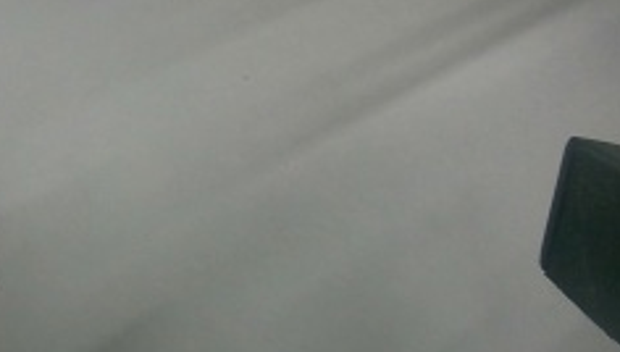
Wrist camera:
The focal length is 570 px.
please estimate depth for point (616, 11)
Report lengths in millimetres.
In camera coordinates, point (616, 11) has a depth of 190 mm.
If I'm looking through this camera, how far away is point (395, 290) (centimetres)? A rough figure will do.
The estimated depth of point (395, 290) from the camera is 13 cm.
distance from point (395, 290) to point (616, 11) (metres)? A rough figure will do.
Measured in 3D, the distance from point (395, 290) to point (616, 11) is 0.12 m.
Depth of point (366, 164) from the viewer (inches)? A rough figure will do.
From the viewpoint of this photo, point (366, 164) is 6 in away.
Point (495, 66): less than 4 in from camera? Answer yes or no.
No
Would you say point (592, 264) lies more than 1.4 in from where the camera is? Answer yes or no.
Yes
